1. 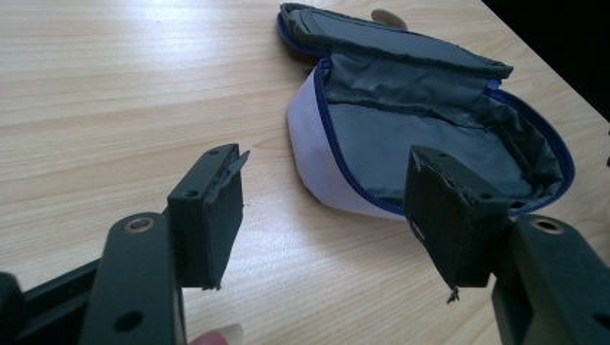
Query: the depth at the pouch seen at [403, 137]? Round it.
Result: 0.25 metres
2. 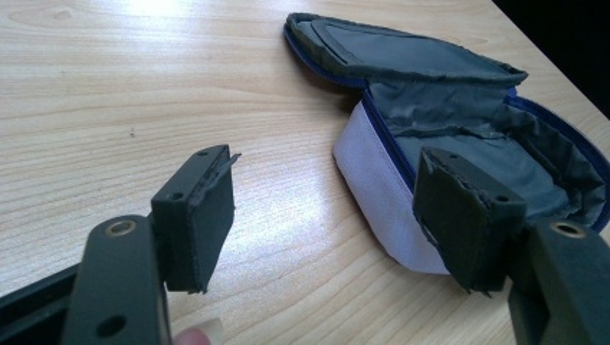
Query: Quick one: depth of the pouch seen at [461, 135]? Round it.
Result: 0.27 metres
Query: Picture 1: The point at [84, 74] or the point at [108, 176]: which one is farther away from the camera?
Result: the point at [84, 74]
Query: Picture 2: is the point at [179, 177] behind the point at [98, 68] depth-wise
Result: no
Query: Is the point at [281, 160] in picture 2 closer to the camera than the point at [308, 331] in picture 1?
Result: no
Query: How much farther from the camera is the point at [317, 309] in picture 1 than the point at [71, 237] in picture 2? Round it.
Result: 0.04 metres
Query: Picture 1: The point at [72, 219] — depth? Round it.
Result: 0.15 metres
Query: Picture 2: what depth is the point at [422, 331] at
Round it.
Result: 0.16 metres
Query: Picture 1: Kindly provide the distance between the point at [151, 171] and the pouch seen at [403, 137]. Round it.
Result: 0.19 metres
